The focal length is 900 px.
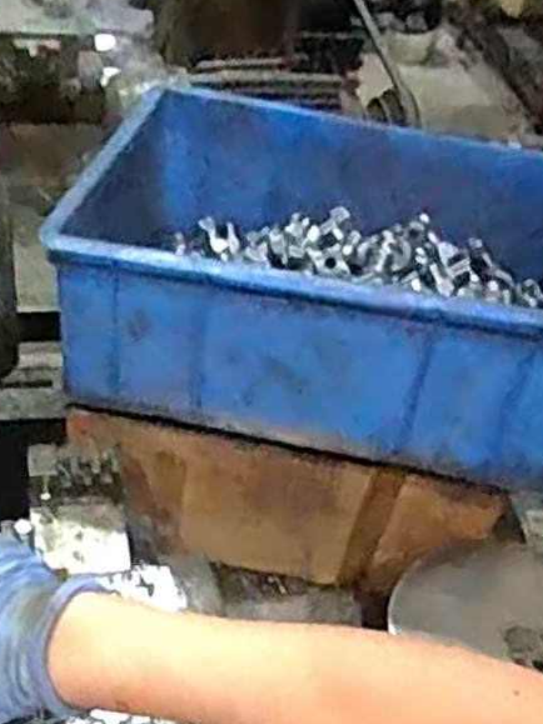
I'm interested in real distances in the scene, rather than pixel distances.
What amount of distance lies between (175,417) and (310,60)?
0.82 m

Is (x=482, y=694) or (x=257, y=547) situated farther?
(x=257, y=547)

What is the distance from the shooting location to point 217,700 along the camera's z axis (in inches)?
13.76

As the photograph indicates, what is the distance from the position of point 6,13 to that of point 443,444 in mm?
907

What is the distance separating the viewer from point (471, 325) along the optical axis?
2.036 feet

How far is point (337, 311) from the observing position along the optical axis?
2.072 feet

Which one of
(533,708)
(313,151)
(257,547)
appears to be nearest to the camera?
(533,708)

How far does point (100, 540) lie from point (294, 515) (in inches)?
7.87

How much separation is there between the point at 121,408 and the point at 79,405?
0.114ft

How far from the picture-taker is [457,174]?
0.86 meters

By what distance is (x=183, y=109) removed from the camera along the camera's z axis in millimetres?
863

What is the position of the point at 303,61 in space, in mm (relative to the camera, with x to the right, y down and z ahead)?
(38, -410, 1370)

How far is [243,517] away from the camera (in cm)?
77.2

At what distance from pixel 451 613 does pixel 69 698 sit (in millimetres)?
347

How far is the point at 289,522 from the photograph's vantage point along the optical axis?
76.5 cm

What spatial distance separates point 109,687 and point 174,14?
110.6cm

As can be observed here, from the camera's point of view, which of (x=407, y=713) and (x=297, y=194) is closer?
(x=407, y=713)

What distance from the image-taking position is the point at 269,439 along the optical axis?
70.4 centimetres

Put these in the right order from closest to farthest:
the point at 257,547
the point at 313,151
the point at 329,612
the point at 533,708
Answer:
1. the point at 533,708
2. the point at 329,612
3. the point at 257,547
4. the point at 313,151

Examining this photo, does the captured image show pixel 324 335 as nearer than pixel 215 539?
Yes

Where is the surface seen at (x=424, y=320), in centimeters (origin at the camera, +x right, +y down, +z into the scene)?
(9.9, -2.4, 62.4)

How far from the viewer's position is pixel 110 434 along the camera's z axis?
723 millimetres

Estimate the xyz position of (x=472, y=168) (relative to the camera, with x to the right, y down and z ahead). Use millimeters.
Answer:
(172, -163, 858)
